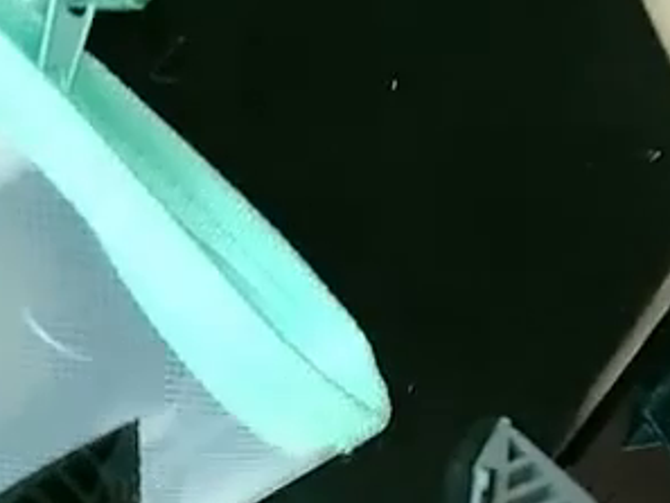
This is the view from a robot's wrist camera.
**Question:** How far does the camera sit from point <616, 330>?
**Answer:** 22.5cm

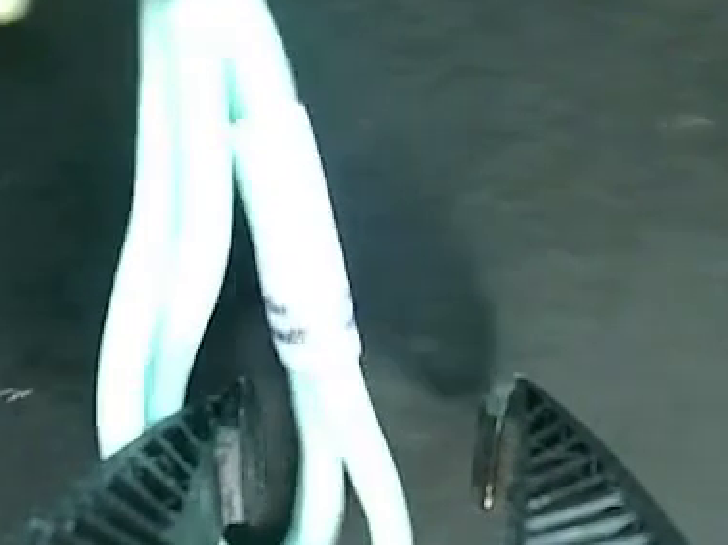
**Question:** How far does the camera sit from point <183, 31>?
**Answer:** 11.7cm

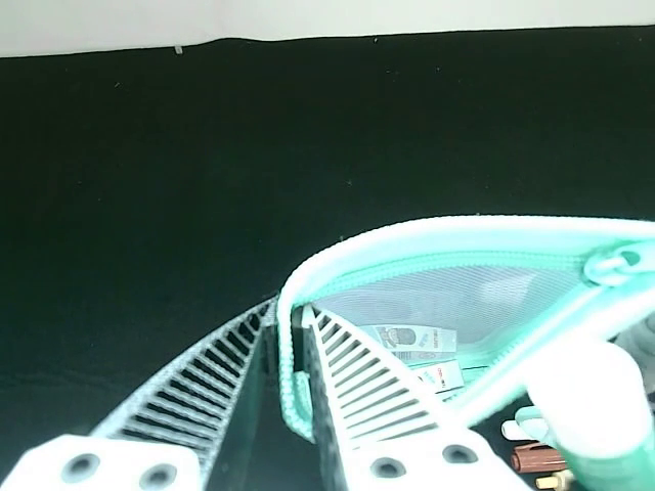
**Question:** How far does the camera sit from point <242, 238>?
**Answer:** 28.3cm

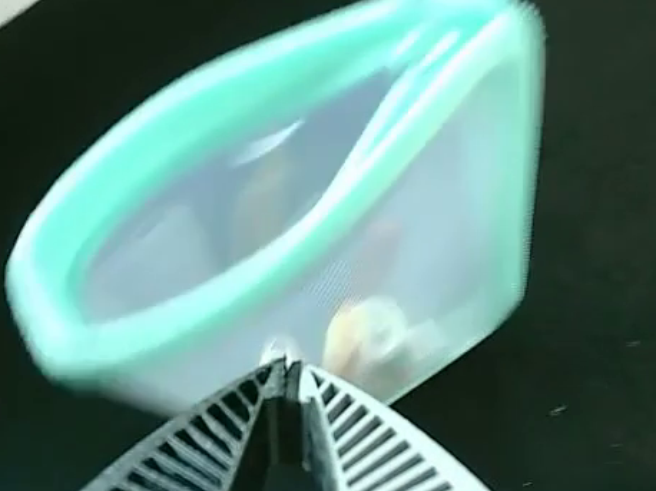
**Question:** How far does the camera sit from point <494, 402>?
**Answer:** 30.5cm

